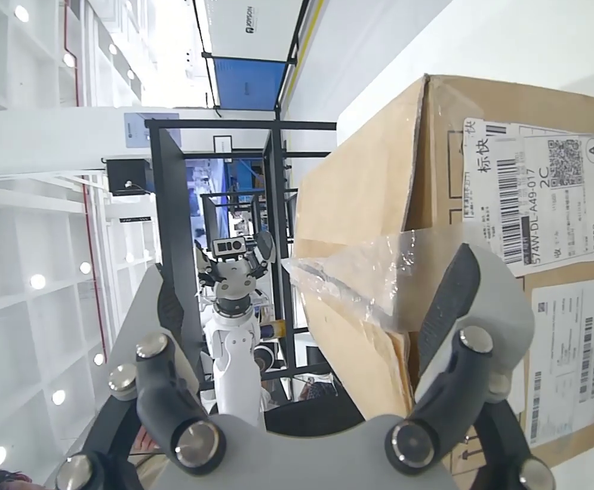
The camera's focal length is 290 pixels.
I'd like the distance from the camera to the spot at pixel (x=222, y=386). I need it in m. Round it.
It's roughly 0.54 m from the lens.
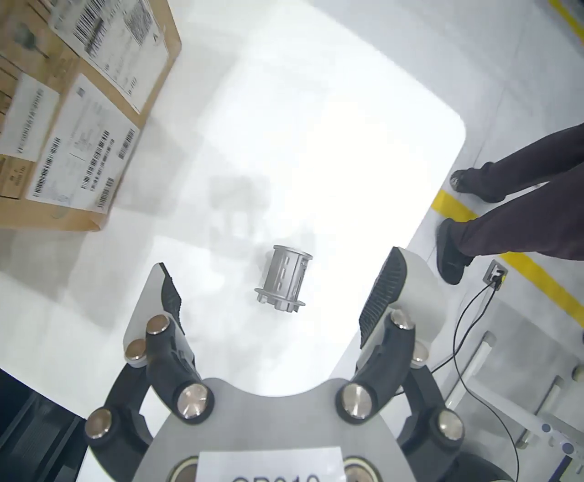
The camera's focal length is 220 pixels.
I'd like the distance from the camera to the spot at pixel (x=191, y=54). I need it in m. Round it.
It's roughly 0.24 m from the lens.
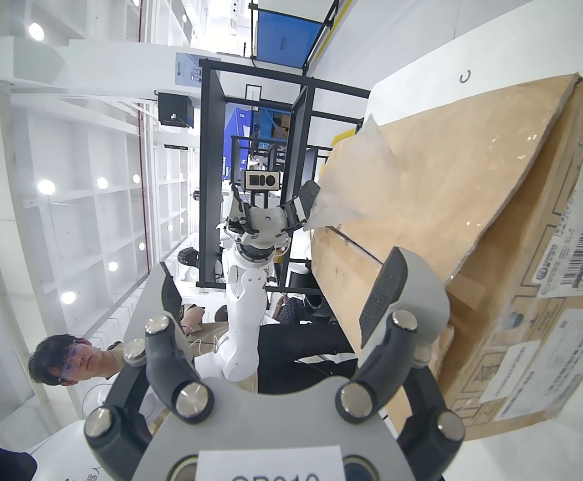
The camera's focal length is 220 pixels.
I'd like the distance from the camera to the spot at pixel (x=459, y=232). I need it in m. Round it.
It's roughly 0.12 m from the lens.
